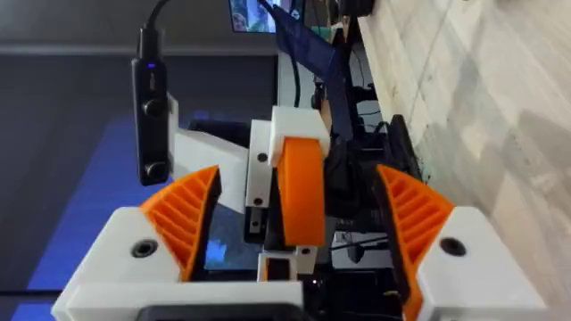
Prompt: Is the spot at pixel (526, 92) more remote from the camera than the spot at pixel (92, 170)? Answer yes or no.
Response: No

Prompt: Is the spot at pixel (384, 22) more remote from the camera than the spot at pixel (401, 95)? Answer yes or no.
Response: Yes

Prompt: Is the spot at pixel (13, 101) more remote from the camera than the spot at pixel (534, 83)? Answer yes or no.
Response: Yes

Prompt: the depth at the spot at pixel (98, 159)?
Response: Approx. 2.334m

